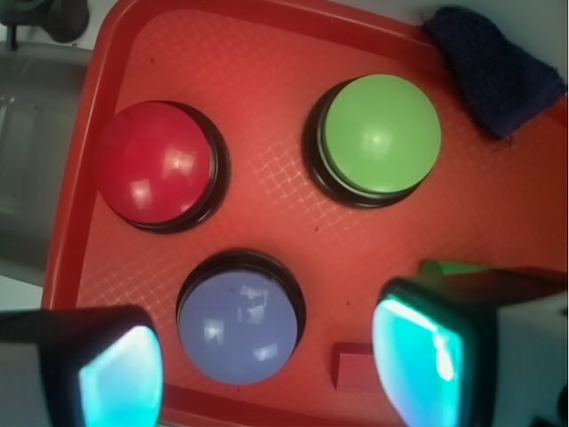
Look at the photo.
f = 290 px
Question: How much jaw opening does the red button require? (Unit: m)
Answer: Around 0.069 metres across.

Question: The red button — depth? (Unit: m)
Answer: Looks like 0.162 metres.

